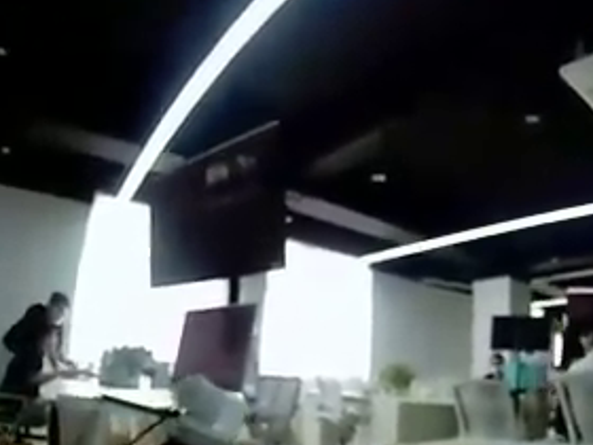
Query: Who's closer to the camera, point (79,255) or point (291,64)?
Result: point (291,64)
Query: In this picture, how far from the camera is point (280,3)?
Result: 7.1 feet
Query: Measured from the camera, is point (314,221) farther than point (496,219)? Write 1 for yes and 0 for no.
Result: 1
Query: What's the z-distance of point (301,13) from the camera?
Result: 8.5 feet
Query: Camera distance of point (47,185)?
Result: 15.7 feet
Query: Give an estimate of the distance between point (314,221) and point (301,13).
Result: 10.6 feet
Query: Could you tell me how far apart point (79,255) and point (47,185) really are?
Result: 3.1 feet
